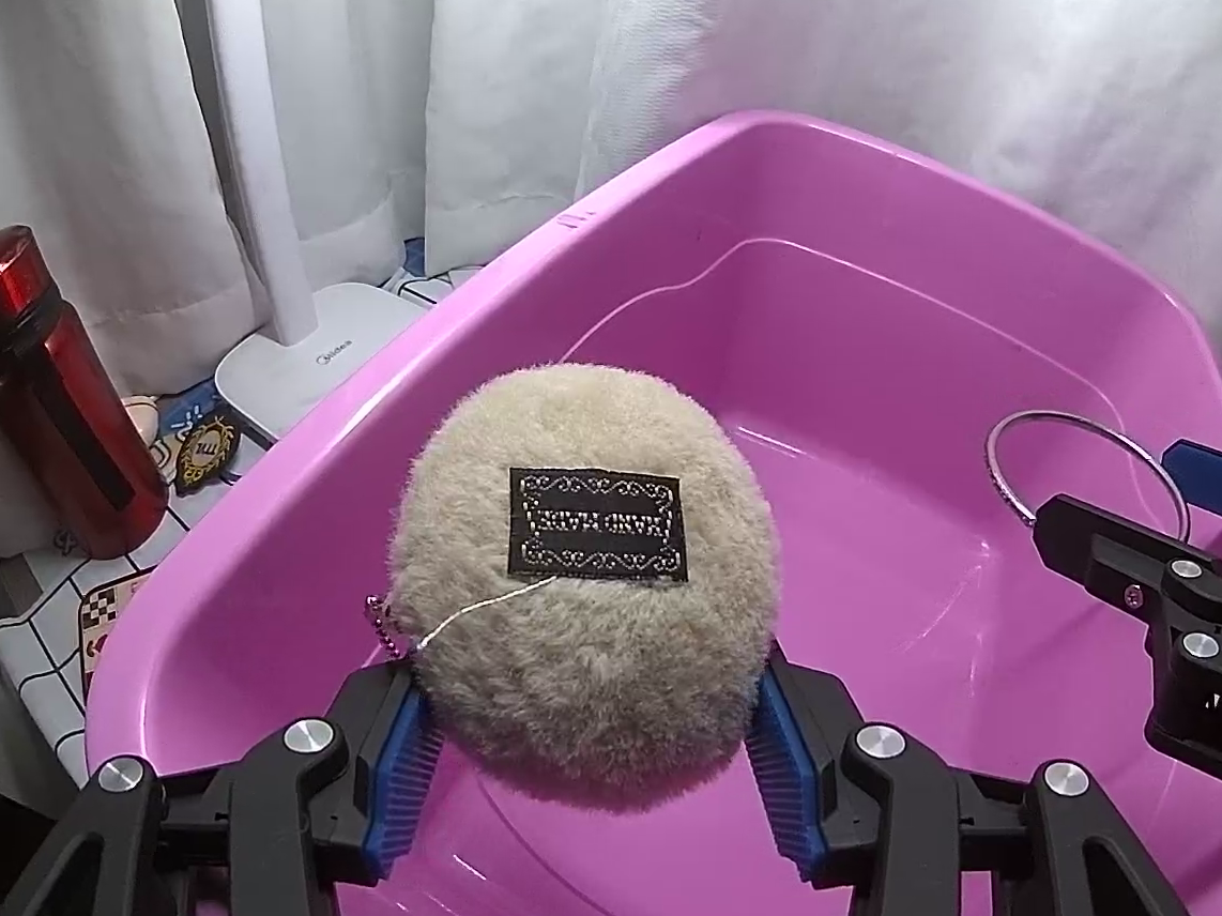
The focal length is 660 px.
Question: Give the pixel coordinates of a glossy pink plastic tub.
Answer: (810, 161)

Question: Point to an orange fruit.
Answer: not found

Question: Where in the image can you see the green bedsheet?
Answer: not in view

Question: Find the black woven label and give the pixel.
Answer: (599, 525)

